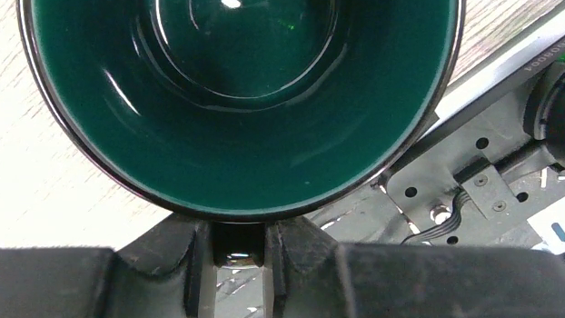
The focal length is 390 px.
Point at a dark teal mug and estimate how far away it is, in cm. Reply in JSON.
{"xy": [242, 43], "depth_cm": 15.8}
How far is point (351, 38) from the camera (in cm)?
13.8
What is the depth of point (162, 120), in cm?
13.4
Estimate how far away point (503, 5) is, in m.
0.17
